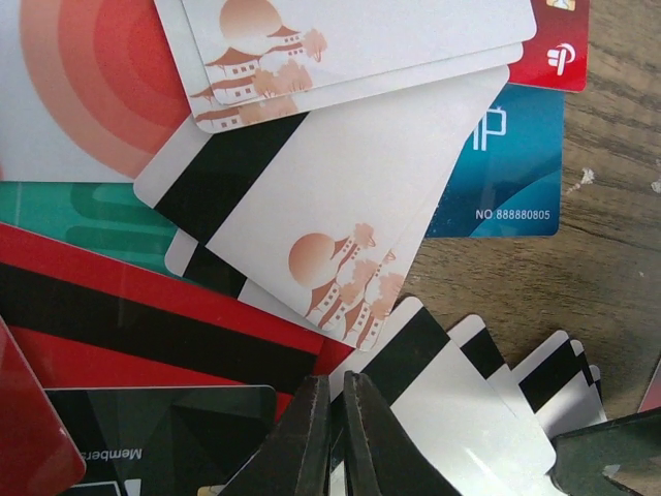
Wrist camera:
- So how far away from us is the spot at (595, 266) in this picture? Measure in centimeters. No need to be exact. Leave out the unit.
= 13
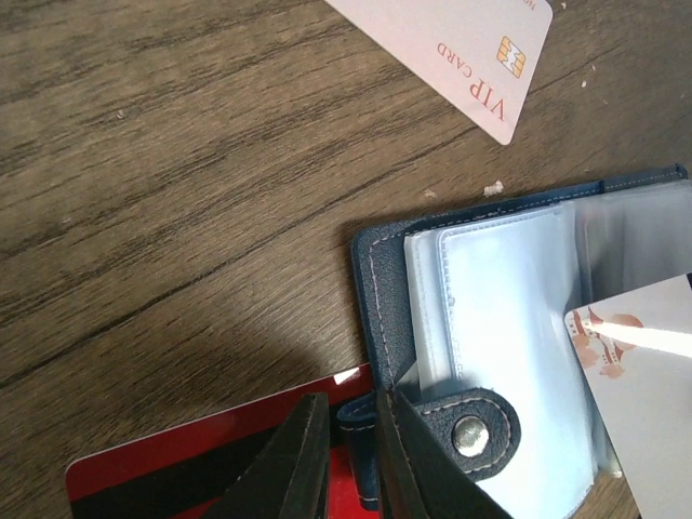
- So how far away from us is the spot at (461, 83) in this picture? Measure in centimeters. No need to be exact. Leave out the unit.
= 12
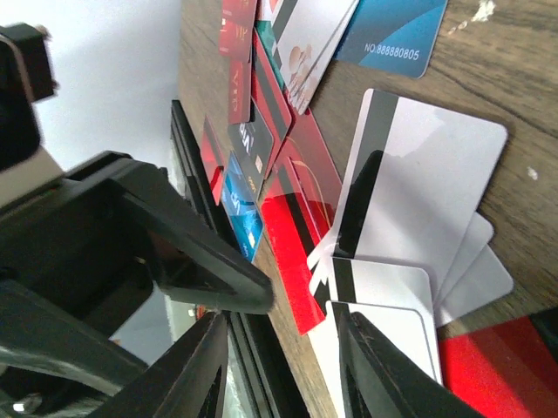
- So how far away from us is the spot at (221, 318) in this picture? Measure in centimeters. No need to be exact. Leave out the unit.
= 9
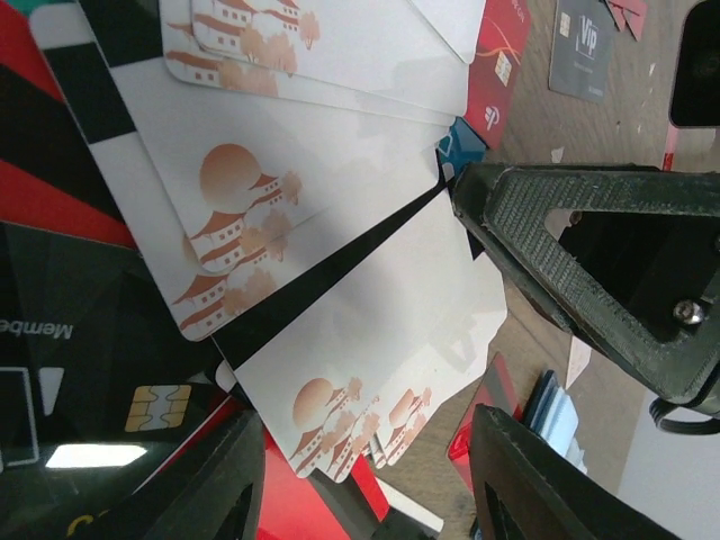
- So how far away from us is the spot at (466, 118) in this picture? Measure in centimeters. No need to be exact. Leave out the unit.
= 14
